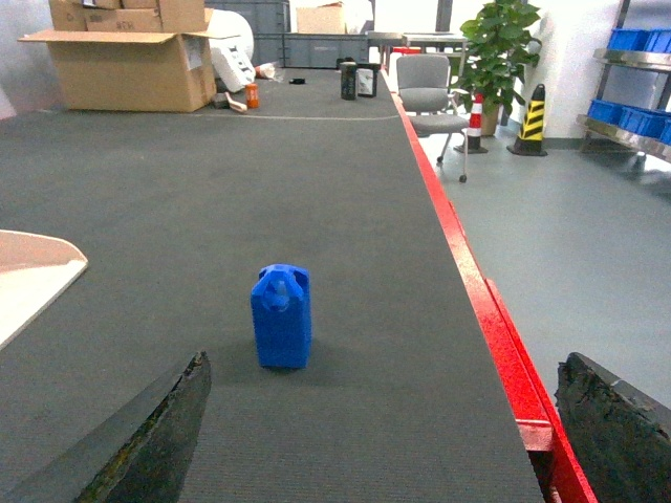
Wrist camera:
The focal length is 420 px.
So which is further, the tray near x=37, y=274 or the surface at x=180, y=45?
surface at x=180, y=45
what depth is the surface at x=305, y=181 at
Use inches. Digits only.
34.7
Compared with the surface at x=112, y=319, is the surface at x=231, y=401 farther from the camera? (yes/no)
no
Work out whether the surface at x=284, y=250 or the surface at x=364, y=486 is the more distant one.
surface at x=284, y=250
How far away from the viewer does the surface at x=432, y=371 sit? Use inches. Digits only.
15.6
Straight-line distance, the tray near x=37, y=274 to the surface at x=432, y=371? Use inches. Digits only.
20.0
